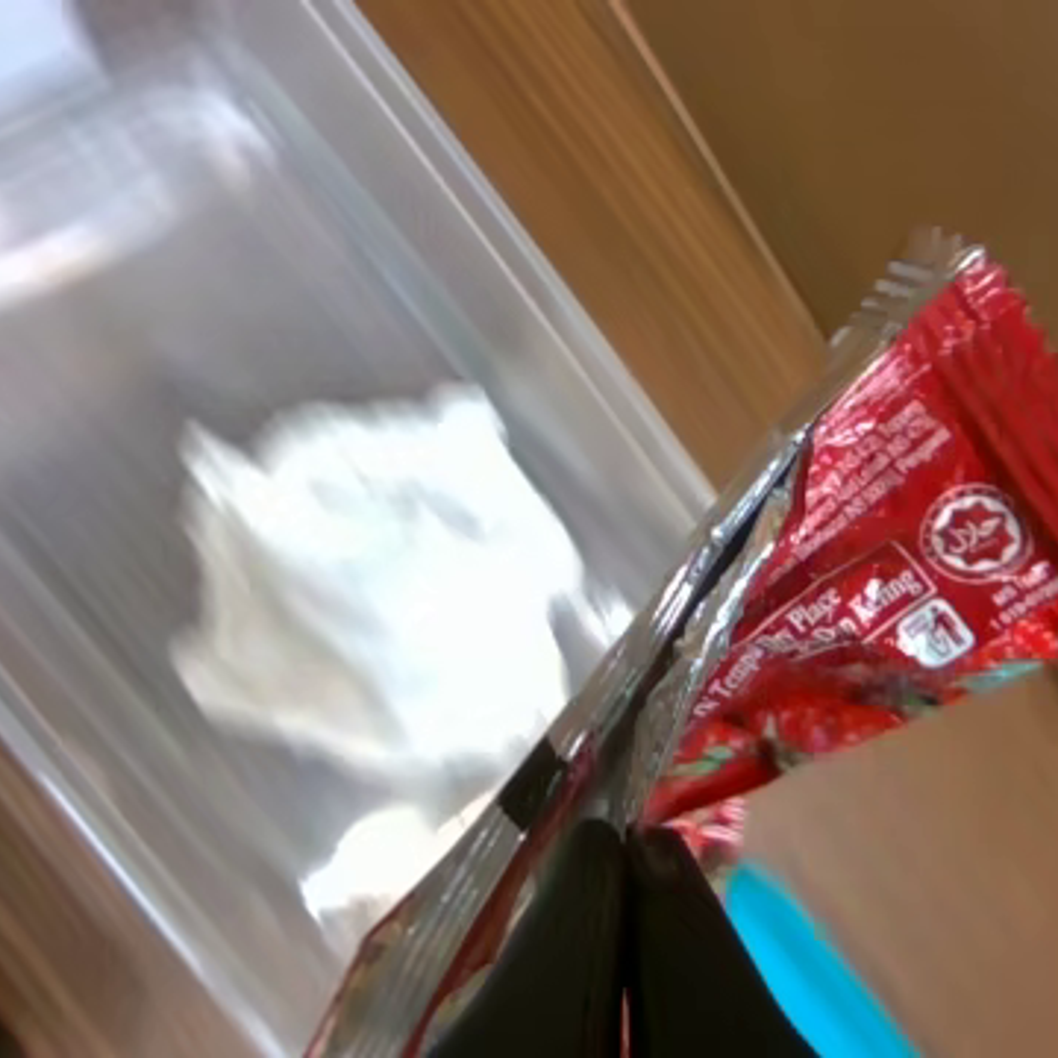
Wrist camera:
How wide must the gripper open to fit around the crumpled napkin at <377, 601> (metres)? 0.137 metres wide.
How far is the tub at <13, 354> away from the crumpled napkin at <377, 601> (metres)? I'd say 0.154 metres.
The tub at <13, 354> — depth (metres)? That's 0.335 metres.
